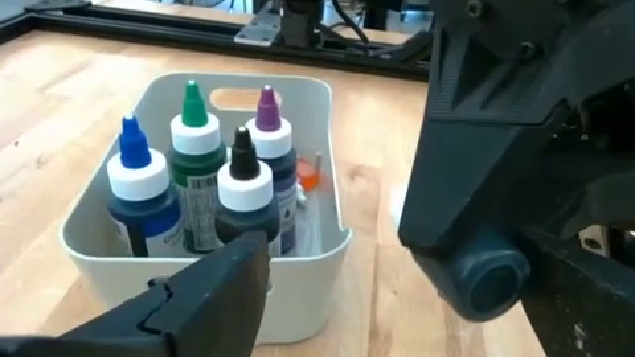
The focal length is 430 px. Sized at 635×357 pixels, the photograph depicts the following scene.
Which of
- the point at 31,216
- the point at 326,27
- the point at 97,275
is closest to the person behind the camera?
the point at 97,275

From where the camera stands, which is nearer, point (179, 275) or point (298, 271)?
point (179, 275)

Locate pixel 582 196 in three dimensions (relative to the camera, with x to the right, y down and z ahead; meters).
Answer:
(0.075, 0.005, 0.116)

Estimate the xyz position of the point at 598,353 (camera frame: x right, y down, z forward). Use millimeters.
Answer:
(50, 31, 73)

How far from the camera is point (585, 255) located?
0.083m

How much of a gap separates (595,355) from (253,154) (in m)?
0.166

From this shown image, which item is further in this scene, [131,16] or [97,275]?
[131,16]

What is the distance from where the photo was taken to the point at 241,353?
0.294ft

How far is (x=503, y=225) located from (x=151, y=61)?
0.535 m

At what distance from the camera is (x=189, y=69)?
0.537m

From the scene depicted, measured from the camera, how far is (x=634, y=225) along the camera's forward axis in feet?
0.408

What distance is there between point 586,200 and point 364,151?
0.304 m

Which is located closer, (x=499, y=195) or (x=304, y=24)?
(x=499, y=195)

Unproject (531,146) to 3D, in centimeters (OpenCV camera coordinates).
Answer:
(5.0, -0.8, 9.7)

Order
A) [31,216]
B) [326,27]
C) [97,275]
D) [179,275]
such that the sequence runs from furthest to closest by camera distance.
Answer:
[326,27] → [31,216] → [97,275] → [179,275]

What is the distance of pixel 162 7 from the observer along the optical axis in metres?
0.687

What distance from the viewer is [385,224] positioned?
1.111 ft

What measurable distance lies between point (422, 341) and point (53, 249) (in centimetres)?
25.1

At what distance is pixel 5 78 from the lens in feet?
1.599

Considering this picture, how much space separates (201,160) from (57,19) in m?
0.488

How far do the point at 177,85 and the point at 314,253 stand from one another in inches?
6.69

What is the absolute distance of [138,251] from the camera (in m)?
0.230

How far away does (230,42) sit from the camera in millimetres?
566
